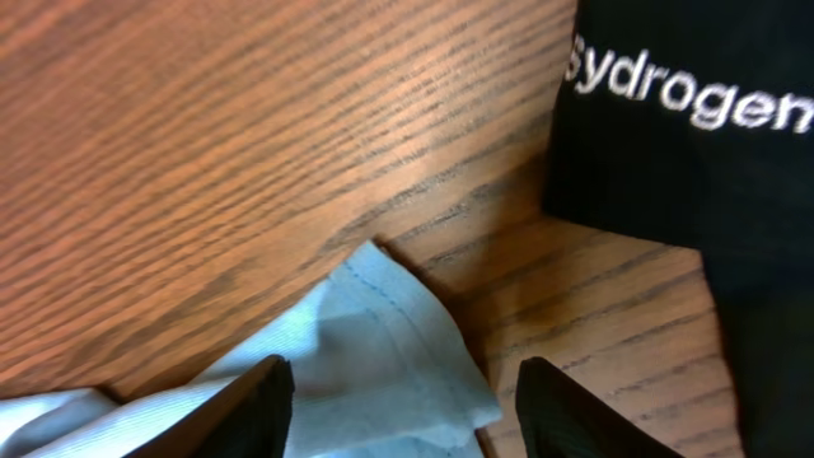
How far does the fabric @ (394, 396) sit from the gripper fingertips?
Around 1.2 cm, I'd say.
